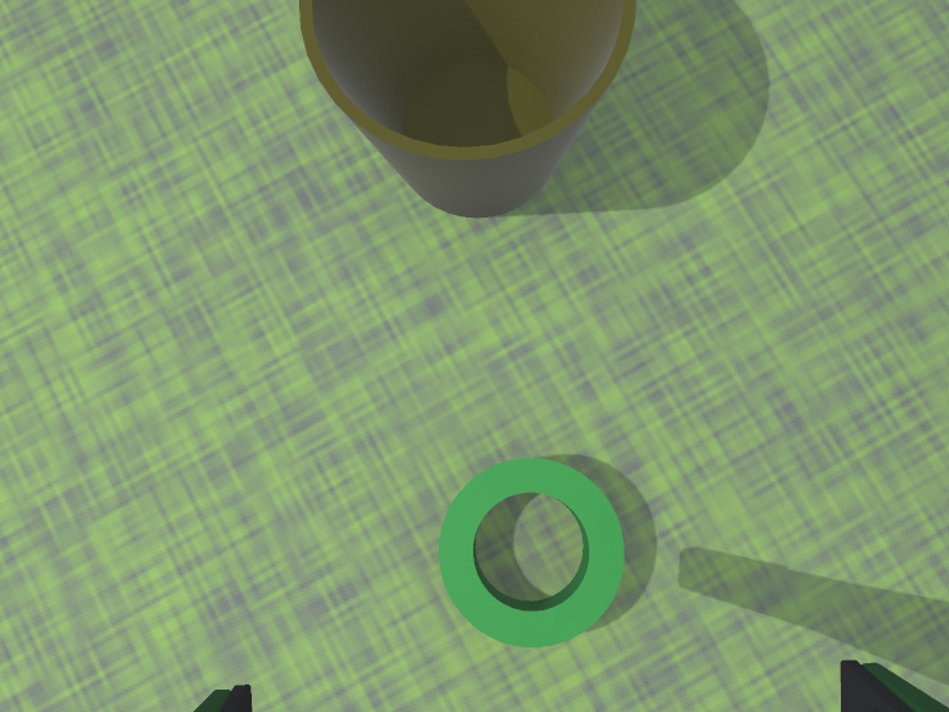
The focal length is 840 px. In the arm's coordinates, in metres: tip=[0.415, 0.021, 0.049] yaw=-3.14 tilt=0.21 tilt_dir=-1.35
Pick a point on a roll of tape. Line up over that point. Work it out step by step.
Roll of tape: pixel (556, 608)
Spot straight below the gripper: (524, 580)
Gap right in the picture ≈ 0.008 m
Gap up in the picture ≈ -0.006 m
Picture right, in the arm's axes = (cos(yaw), sin(yaw)) = (cos(-3.14), sin(-3.14)) = (-1.000, -0.002)
Picture up, in the arm's axes = (-sin(yaw), cos(yaw)) = (0.002, -1.000)
Move = gap right × picture right + gap up × picture up = 0.008 × (-1.000, -0.002) + (-0.006) × (0.002, -1.000) = (-0.008, 0.006) m
Target = tip + move = (0.415, 0.021) + (-0.008, 0.006) = (0.407, 0.027) m
Distance to move = √((-0.008)² + 0.006²) = 0.010 m
Lined up to begin with (within 0.02 m)? 0.010 < 0.02, so yes
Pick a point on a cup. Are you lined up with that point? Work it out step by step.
Cup: pixel (468, 87)
Spot straight below the gripper: (524, 580)
Gap right in the picture ≈ -0.011 m
Gap up in the picture ≈ 0.153 m
Picture right, in the arm's axes = (cos(yaw), sin(yaw)) = (cos(-3.14), sin(-3.14)) = (-1.000, -0.002)
Picture up, in the arm's axes = (-sin(yaw), cos(yaw)) = (0.002, -1.000)
Move = gap right × picture right + gap up × picture up = -0.011 × (-1.000, -0.002) + 0.153 × (0.002, -1.000) = (0.011, -0.153) m
Target = tip + move = (0.415, 0.021) + (0.011, -0.153) = (0.426, -0.132) m
Distance to move = √(0.011² + (-0.153)²) = 0.153 m
Lined up (within 0.02 m)? 0.153 ≥ 0.02, so no
